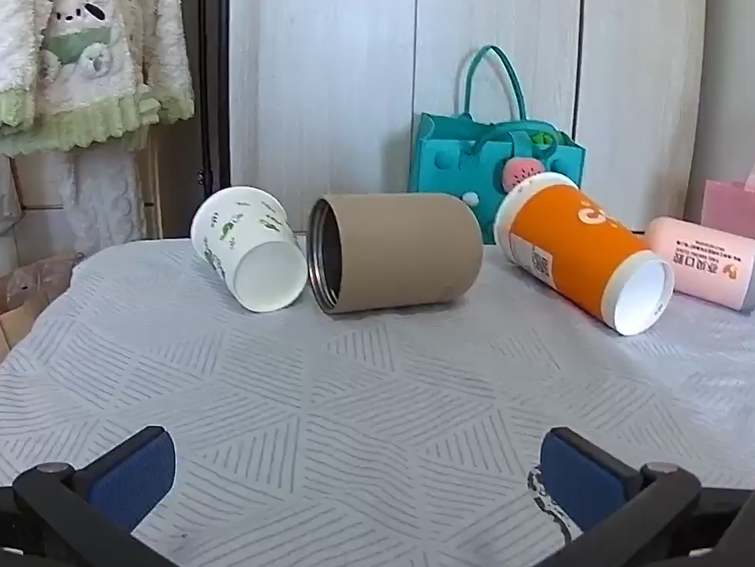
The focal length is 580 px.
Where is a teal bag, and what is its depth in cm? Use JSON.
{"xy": [461, 155], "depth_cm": 88.6}
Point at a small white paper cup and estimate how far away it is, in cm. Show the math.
Pixel: (239, 227)
Edges: (220, 275), (287, 219)
Apparent span = √((287 - 220)² + (275 - 219)²) = 87 px
True span ≈ 5.9 cm
Depth = focal length · true span / apparent span = 580 · 5.9 / 87 = 39.3 cm
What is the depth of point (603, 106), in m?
1.072
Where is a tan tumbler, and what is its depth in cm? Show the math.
Pixel: (376, 252)
Edges: (393, 195), (396, 307)
Apparent span = √((396 - 393)² + (307 - 195)²) = 112 px
True span ≈ 7.2 cm
Depth = focal length · true span / apparent span = 580 · 7.2 / 112 = 37.3 cm
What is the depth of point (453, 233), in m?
0.367
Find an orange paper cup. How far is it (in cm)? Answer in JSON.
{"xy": [551, 231], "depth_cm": 40.3}
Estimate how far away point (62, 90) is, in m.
0.646
